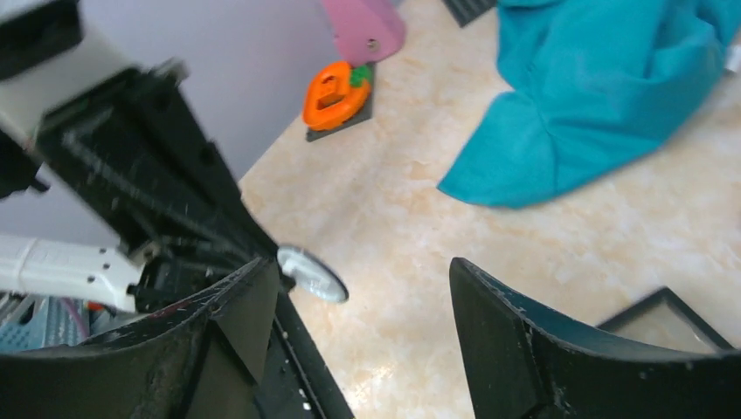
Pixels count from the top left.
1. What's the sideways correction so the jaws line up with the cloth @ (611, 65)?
I'd say 22 centimetres right.
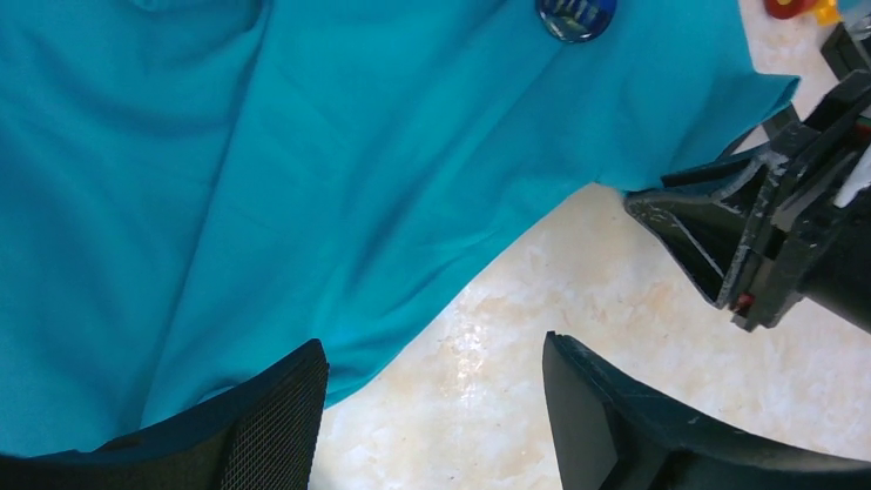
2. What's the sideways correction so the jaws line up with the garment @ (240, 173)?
I'd say 9 centimetres left.
